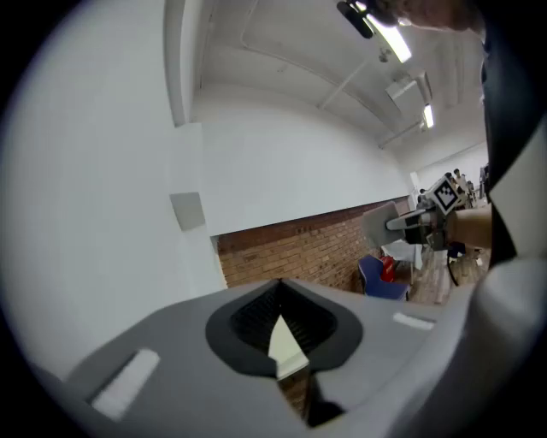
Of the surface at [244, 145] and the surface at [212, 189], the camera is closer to the surface at [212, 189].
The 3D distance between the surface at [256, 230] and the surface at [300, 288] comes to 95.9 cm.
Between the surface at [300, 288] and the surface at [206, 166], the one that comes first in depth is the surface at [300, 288].
